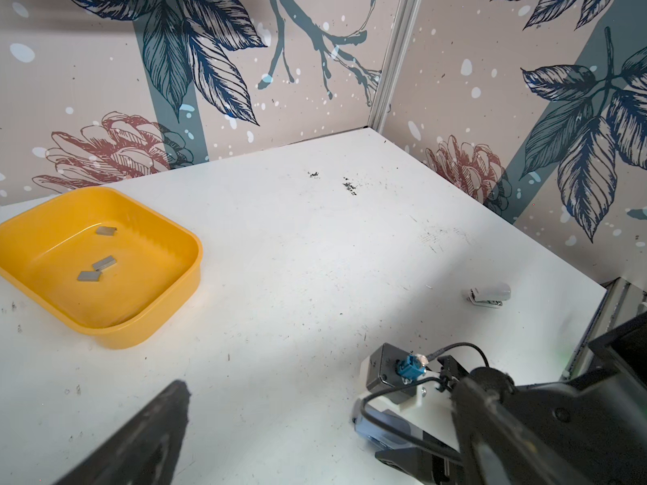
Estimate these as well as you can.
A string stretched from the point at (413, 275) to the point at (411, 34) would measure 25.4 inches.
The point at (411, 34) lies at roughly 29.3 inches from the camera.
The camera is separated from the point at (46, 71) by 16.0 inches.
